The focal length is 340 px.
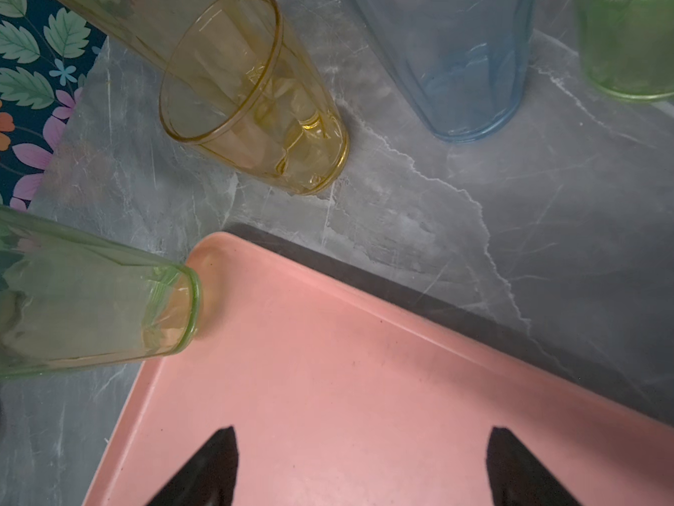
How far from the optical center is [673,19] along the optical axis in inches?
4.25

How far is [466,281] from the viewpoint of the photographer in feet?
0.57

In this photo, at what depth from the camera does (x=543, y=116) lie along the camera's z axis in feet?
0.58

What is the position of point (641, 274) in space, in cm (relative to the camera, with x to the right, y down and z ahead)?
(13.3, 0.9, 13.9)

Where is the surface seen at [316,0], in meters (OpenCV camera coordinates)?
(-0.017, -0.207, 0.296)

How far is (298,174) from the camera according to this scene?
0.695ft

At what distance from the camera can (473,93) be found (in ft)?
0.51

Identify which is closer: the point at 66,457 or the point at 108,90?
the point at 66,457

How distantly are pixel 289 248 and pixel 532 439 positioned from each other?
0.569 ft

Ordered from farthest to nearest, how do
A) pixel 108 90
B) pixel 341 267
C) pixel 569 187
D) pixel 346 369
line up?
pixel 108 90 > pixel 341 267 > pixel 346 369 > pixel 569 187

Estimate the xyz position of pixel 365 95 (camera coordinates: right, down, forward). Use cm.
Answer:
(2.2, -10.6, 24.1)

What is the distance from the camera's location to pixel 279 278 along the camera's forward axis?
0.770 feet

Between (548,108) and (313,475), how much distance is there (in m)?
0.23

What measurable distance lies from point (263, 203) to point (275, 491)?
0.591 ft

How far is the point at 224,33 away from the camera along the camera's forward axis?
0.20m

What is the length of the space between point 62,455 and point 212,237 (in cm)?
23.4

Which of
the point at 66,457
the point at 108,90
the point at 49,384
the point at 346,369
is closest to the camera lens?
the point at 346,369

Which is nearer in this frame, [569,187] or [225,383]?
[569,187]

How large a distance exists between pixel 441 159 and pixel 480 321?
9.2 cm

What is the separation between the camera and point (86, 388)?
32.0 cm

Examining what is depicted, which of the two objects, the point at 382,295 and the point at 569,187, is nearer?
the point at 569,187

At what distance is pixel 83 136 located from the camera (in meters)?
0.46

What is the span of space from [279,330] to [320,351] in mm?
34
